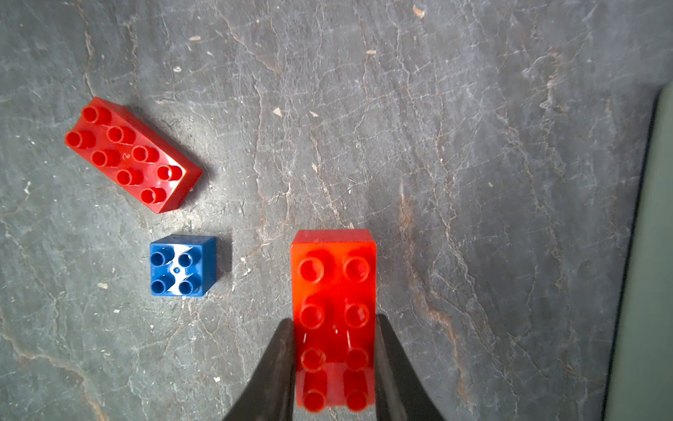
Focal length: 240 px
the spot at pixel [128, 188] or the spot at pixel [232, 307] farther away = spot at pixel [232, 307]
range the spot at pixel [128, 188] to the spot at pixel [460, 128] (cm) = 21.6
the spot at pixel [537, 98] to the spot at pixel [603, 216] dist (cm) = 9.9
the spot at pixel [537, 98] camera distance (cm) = 16.5
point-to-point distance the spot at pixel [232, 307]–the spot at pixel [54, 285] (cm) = 12.0
